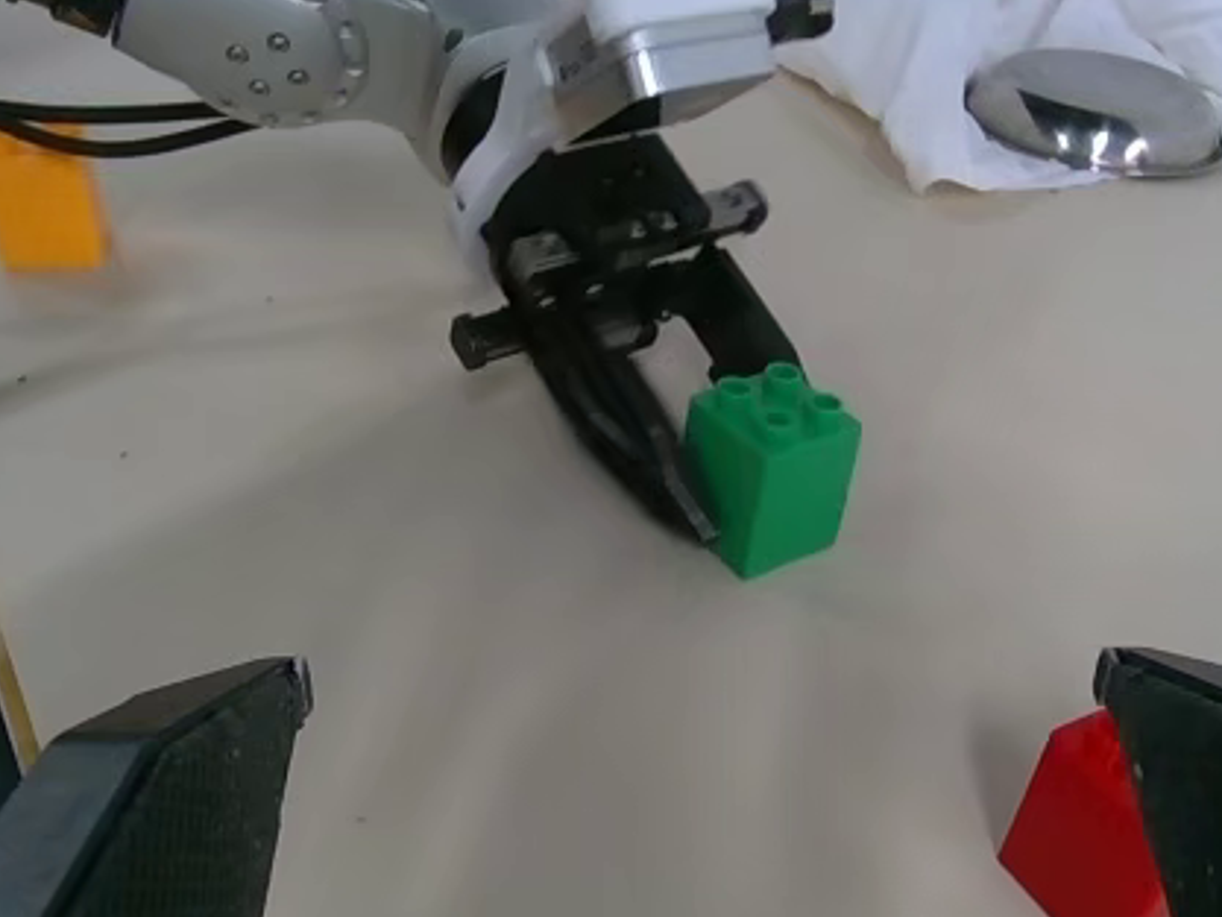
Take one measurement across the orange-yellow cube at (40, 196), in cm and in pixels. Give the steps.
Actual size ≈ 4.0 cm
Endpoints: (37, 147), (45, 270)
Size in pixels = √((45 − 37)² + (270 − 147)²) = 123 px
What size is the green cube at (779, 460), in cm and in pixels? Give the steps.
Actual size ≈ 4.7 cm
Endpoints: (754, 380), (809, 556)
Size in pixels = √((809 − 754)² + (556 − 380)²) = 184 px
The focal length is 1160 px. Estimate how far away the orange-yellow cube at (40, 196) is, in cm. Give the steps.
Distance = focal length × actual size ÷ size in pixels = 1160 × 4.0 ÷ 123 = 37.7 cm
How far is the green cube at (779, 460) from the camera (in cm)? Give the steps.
Distance = focal length × actual size ÷ size in pixels = 1160 × 4.7 ÷ 184 = 29.6 cm
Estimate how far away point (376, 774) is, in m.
0.23
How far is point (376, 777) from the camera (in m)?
0.23
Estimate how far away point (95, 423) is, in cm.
32.4
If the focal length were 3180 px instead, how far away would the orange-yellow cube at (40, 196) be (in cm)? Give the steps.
Distance = focal length × actual size ÷ size in pixels = 3180 × 4.0 ÷ 123 = 103.4 cm
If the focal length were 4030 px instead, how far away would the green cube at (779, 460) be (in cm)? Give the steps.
Distance = focal length × actual size ÷ size in pixels = 4030 × 4.7 ÷ 184 = 102.9 cm
